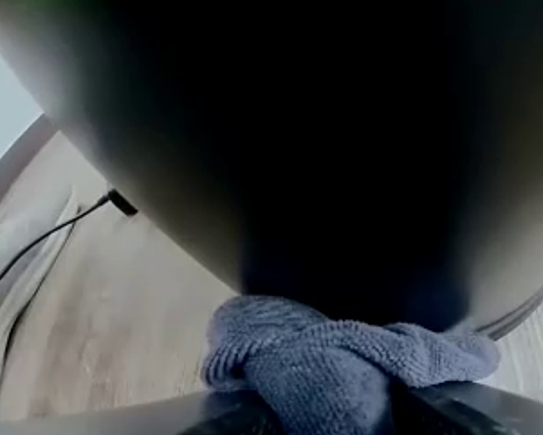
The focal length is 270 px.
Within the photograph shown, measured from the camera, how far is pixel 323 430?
0.195ft

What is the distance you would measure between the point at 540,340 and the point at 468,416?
7.2 centimetres

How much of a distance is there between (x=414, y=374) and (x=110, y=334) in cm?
20.3

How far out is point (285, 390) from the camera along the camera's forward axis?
0.07 meters

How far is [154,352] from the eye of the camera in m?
0.16

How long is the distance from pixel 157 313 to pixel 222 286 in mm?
51

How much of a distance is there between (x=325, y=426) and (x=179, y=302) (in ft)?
0.45

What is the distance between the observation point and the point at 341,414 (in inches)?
2.33

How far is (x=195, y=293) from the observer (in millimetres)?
177

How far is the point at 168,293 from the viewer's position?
187 mm

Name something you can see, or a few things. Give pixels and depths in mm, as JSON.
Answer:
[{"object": "bunched blue-grey terry cloth", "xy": [331, 374], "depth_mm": 62}]

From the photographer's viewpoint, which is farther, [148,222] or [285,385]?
[148,222]

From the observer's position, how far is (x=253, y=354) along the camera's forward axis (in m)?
0.07

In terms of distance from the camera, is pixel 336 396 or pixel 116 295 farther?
pixel 116 295

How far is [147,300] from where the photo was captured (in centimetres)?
19.1

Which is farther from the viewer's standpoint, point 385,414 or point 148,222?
point 148,222

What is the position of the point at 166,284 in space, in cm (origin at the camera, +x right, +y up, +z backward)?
(-7.5, -4.5, -19.3)

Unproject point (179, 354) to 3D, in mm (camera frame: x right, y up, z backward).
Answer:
(-57, -78, -153)
